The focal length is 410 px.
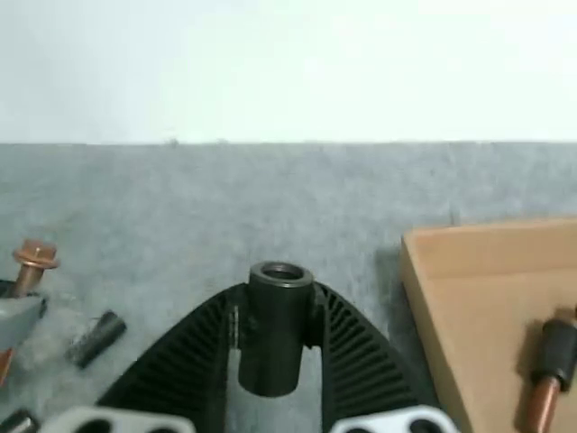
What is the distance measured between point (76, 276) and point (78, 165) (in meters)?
0.199

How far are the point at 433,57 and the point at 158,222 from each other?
0.984 ft

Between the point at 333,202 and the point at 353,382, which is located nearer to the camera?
the point at 353,382

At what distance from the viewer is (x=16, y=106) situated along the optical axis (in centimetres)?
50.0

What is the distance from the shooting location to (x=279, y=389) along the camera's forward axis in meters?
0.125

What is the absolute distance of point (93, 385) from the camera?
226 mm

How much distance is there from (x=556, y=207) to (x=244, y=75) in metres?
0.318

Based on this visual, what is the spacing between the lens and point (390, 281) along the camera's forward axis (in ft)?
0.890

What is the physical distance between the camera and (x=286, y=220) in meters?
0.338

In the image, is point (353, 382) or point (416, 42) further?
point (416, 42)

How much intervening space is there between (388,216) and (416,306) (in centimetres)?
11.8

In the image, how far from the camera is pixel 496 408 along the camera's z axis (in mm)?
196

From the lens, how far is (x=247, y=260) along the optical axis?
30.2cm

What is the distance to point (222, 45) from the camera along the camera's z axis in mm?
420

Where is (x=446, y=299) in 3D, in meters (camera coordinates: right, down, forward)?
(0.091, 0.051, 0.253)

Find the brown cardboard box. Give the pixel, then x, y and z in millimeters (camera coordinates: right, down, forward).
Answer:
(478,289), at (113, 46, 258)

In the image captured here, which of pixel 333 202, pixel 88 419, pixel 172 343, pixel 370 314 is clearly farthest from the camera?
pixel 333 202

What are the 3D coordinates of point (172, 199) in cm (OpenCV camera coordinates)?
(-11.8, -1.6, 37.9)
